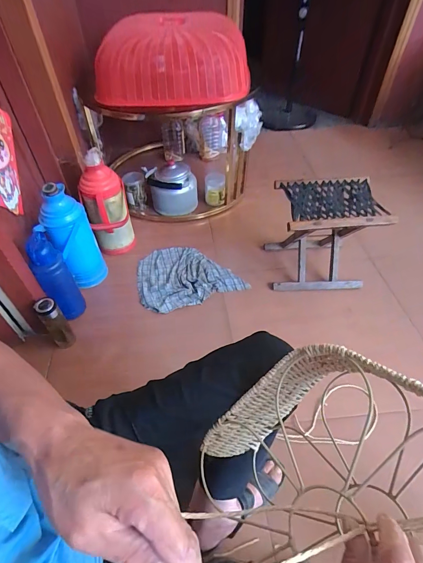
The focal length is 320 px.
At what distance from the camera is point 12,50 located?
0.899 meters

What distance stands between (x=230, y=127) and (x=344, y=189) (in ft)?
1.870

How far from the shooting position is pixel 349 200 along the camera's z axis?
3.492 ft

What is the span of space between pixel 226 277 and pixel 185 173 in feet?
1.587

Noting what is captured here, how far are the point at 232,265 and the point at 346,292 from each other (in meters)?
0.432

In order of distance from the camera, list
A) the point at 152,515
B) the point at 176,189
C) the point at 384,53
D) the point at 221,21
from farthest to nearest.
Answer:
1. the point at 384,53
2. the point at 176,189
3. the point at 221,21
4. the point at 152,515

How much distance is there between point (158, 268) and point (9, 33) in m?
0.772

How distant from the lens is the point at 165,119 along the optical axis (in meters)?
1.125

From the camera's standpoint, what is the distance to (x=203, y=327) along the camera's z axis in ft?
3.466

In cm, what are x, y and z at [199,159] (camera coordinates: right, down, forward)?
(-6.7, -64.7, 176.6)

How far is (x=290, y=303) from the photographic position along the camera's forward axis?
1155 millimetres

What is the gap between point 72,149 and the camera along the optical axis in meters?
1.138

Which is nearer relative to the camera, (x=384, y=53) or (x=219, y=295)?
(x=219, y=295)

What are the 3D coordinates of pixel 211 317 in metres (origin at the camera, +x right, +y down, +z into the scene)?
(0.000, 0.128, 1.085)

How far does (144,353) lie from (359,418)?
642 millimetres

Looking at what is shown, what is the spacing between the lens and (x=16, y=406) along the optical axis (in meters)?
0.252

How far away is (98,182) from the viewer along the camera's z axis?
3.466 ft

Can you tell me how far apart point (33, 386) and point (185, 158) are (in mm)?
1655

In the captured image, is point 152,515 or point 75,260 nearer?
point 152,515

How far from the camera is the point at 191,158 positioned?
175.8 centimetres

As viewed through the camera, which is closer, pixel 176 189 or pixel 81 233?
pixel 81 233

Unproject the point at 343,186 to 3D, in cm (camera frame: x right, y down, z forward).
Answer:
(43.8, -31.2, 111.5)

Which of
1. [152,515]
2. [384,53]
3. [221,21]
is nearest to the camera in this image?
[152,515]
